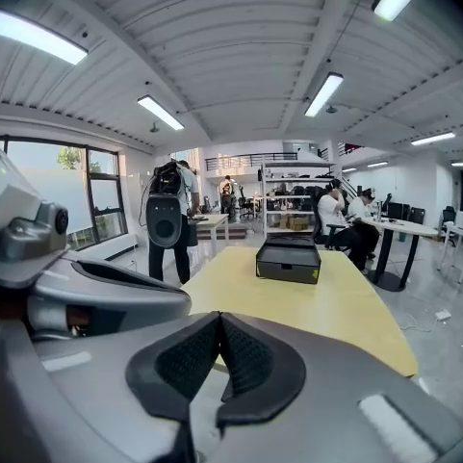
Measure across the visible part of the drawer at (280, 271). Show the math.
Physical span ≈ 58.7 cm
Endpoints: (256, 270), (318, 275)
Span in pixels = √((318 − 256)² + (275 − 270)²) = 62 px
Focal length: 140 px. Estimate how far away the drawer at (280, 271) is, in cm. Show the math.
Distance from the camera = focal length × physical span / span in pixels = 140 × 58.7 / 62 = 132.5 cm
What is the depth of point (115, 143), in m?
7.362
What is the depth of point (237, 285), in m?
1.402
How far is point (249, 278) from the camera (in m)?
1.504
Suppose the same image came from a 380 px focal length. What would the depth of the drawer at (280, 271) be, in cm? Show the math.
Distance from the camera = focal length × physical span / span in pixels = 380 × 58.7 / 62 = 359.8 cm
